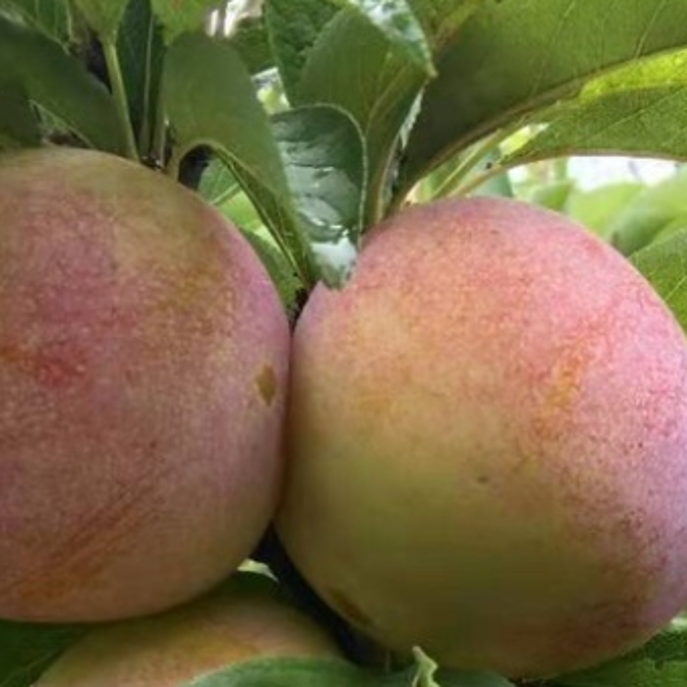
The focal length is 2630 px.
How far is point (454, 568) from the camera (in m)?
0.304
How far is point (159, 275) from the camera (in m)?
0.295
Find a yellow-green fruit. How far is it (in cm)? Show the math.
Position in the image: (505, 446)
Opposite edges: (379, 228), (627, 649)
Apparent size = sqrt((627 - 379)^2 + (649 - 228)^2) = 489 px
Physical size ≈ 5.7 cm
Depth = focal length * physical size / apparent size = 2630 * 5.7 / 489 = 30.7 cm
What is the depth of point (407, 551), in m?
0.303
